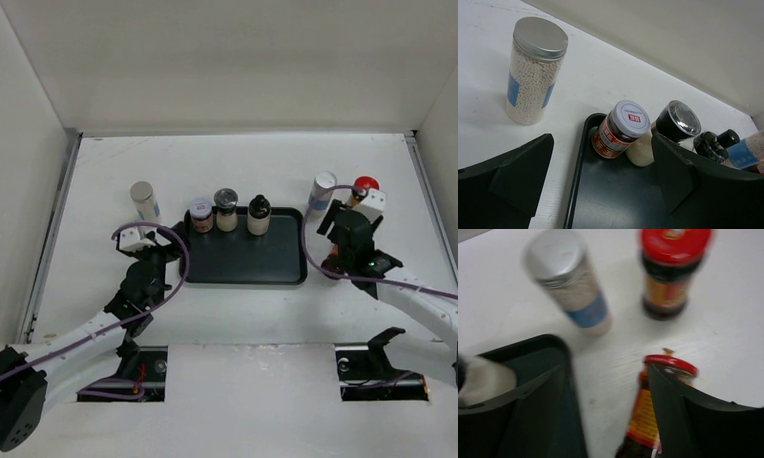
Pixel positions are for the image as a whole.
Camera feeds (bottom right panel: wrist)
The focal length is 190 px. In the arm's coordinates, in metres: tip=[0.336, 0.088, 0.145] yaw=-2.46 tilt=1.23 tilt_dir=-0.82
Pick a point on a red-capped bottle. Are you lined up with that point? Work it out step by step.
Red-capped bottle: at (673, 272)
Going straight down, the gripper lands at: (626, 389)
Error right in the image: about 0.064 m
Error up in the image: about 0.092 m
Image right, in the arm's axes = (cos(yaw), sin(yaw)) = (cos(-2.46), sin(-2.46)) = (-0.777, -0.630)
Image up, in the arm's axes = (-sin(yaw), cos(yaw)) = (0.630, -0.777)
Move = error right * image right + error up * image up = 0.064 * (-0.777, -0.630) + 0.092 * (0.630, -0.777) = (0.008, -0.112) m
New position = tip + move = (0.336, 0.088) + (0.008, -0.112) = (0.344, -0.024) m
Distance to move = sqrt(0.008^2 + (-0.112)^2) = 0.112 m
Lined up (within 0.02 m)? 0.112 >= 0.02, so no
